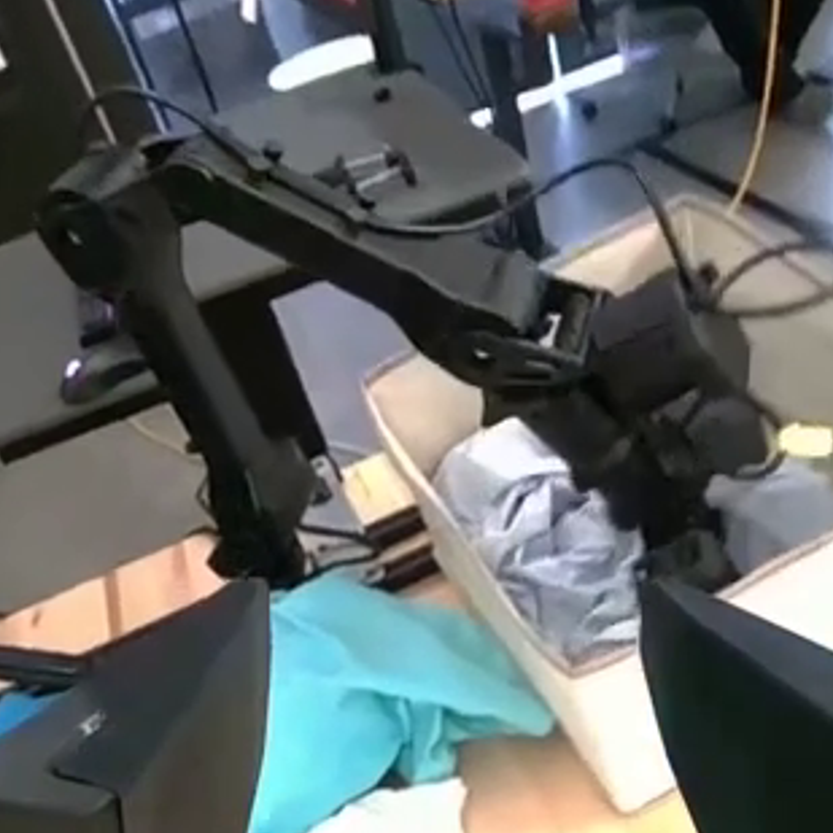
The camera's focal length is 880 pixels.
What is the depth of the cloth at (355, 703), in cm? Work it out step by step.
True size ~ 14.6 cm
Opposite edges: (301, 589), (387, 769)
Size in pixels = sqrt((387 - 301)**2 + (769 - 589)**2) = 199 px
Distance from the camera = focal length * true size / size in pixels = 880 * 14.6 / 199 = 64.6 cm
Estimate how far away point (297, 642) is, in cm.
63.5
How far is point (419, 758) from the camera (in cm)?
61.4
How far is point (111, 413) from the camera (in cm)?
107.4
